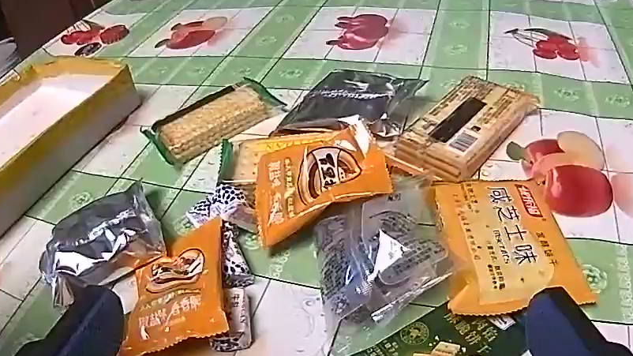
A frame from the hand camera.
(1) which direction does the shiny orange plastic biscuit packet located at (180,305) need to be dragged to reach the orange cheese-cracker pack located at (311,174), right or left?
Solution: Right
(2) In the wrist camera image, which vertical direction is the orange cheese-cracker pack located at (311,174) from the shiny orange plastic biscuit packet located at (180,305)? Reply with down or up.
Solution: Up
